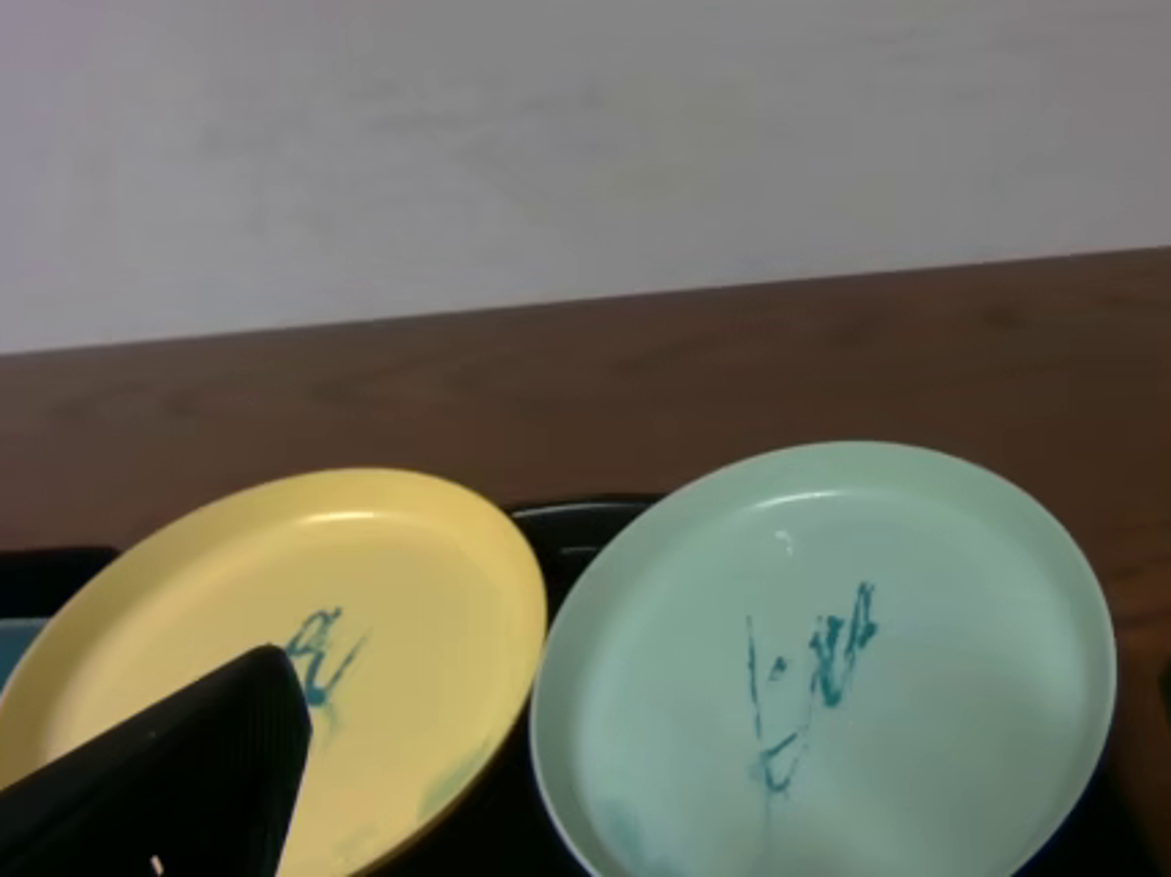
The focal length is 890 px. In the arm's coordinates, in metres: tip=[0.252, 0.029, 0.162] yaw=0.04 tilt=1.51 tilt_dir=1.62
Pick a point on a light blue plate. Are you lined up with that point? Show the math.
Light blue plate: at (826, 684)
Where the gripper would land if lowered straight down: below the picture
Gap right in the picture ≈ 0.015 m
Gap up in the picture ≈ 0.135 m
Picture right, in the arm's axes = (cos(yaw), sin(yaw)) = (cos(0.04), sin(0.04)) = (0.999, 0.040)
Picture up, in the arm's axes = (-sin(yaw), cos(yaw)) = (-0.040, 0.999)
Move = gap right × picture right + gap up × picture up = 0.015 × (0.999, 0.040) + 0.135 × (-0.040, 0.999) = (0.010, 0.135) m
New position = tip + move = (0.252, 0.029) + (0.010, 0.135) = (0.262, 0.164) m
Distance to move = √(0.010² + 0.135²) = 0.135 m
Lined up (within 0.02 m)? 0.135 ≥ 0.02, so no
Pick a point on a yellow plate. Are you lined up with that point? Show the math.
Yellow plate: at (355, 565)
Where the gripper would land if lowered straight down: below the picture
Gap right in the picture ≈ -0.165 m
Gap up in the picture ≈ 0.211 m
Picture right, in the arm's axes = (cos(yaw), sin(yaw)) = (cos(0.04), sin(0.04)) = (0.999, 0.040)
Picture up, in the arm's axes = (-sin(yaw), cos(yaw)) = (-0.040, 0.999)
Move = gap right × picture right + gap up × picture up = -0.165 × (0.999, 0.040) + 0.211 × (-0.040, 0.999) = (-0.173, 0.204) m
New position = tip + move = (0.252, 0.029) + (-0.173, 0.204) = (0.079, 0.233) m
Distance to move = √((-0.173)² + 0.204²) = 0.267 m
Lined up (within 0.02 m)? 0.267 ≥ 0.02, so no
